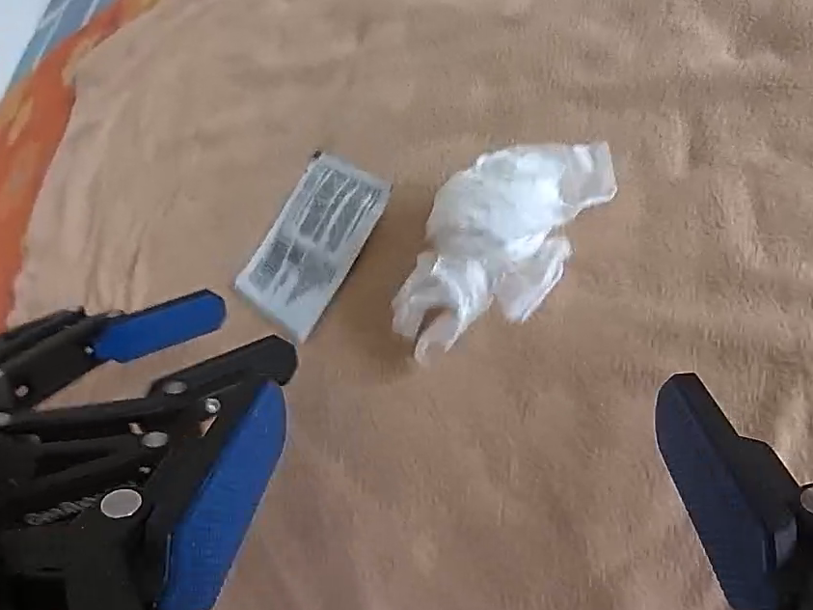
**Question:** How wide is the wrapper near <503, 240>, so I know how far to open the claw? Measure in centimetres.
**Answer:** Looks like 5.2 centimetres.

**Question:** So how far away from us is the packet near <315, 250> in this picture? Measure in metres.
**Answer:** Approximately 0.262 metres.

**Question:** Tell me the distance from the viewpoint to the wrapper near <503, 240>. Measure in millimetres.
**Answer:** Close to 196 millimetres.

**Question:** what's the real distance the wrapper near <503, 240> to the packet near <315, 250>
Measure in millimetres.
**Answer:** Close to 105 millimetres.

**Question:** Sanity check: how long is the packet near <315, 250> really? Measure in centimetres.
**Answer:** It's 8.1 centimetres long.

